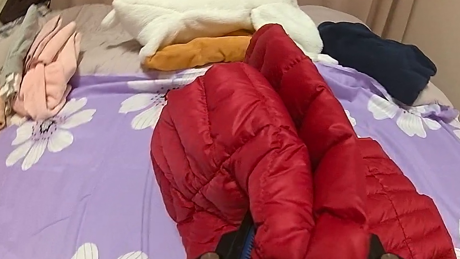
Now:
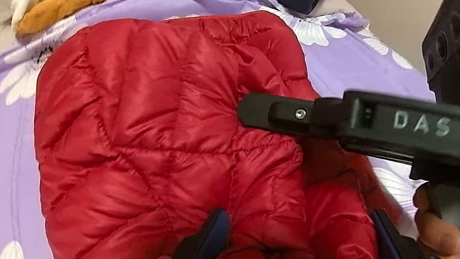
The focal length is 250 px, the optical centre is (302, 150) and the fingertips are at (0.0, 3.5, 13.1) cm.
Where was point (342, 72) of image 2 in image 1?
[436, 164]
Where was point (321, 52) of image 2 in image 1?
[420, 143]
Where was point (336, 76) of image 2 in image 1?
[432, 168]
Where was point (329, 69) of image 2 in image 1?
[426, 161]
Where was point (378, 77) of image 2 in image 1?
out of view
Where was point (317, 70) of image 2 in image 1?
[417, 161]
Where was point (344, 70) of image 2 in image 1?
[438, 162]
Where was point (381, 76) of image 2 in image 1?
out of view
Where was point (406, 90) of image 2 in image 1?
out of view
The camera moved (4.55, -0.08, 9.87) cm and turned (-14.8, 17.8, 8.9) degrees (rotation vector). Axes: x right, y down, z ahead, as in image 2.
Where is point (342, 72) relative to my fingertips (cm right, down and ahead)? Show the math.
In image 1: (436, 164)
Lens distortion: too large to triangulate
Depth by eye ~ 30.5 cm
Right of the camera ~ 5.1 cm
Down from the camera ~ -10.1 cm
From the fingertips = (right, down, depth) - fingertips = (5.1, -10.1, 30.5) - (0.0, 3.5, 13.1) = (5.1, -13.6, 17.4) cm
Is that point where the fingertips would close? no
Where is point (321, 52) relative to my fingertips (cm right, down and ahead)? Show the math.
In image 1: (420, 143)
Lens distortion: too large to triangulate
Depth by eye ~ 32.9 cm
Right of the camera ~ 2.7 cm
Down from the camera ~ -13.8 cm
From the fingertips = (right, down, depth) - fingertips = (2.7, -13.8, 32.9) - (0.0, 3.5, 13.1) = (2.7, -17.3, 19.8) cm
Is that point where the fingertips would close? no
